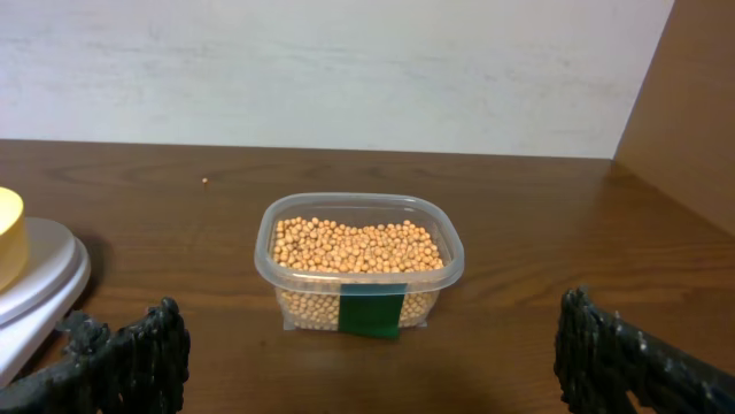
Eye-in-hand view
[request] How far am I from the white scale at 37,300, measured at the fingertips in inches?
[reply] 11.4 in
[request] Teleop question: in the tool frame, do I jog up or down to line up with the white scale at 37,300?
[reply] down
